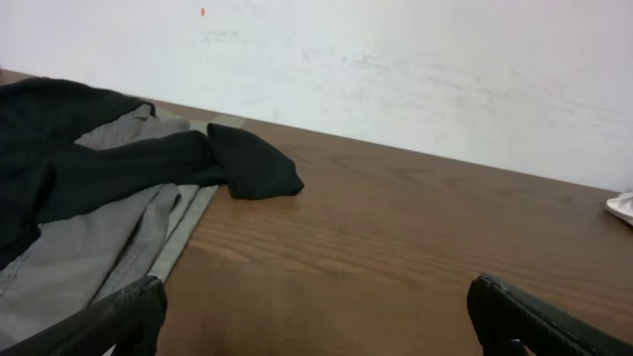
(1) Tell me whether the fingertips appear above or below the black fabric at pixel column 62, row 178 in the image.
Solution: Below
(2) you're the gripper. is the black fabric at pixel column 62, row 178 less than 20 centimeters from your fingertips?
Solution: No
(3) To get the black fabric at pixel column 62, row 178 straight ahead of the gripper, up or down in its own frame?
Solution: Down
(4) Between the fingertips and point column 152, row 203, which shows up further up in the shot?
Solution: Point column 152, row 203
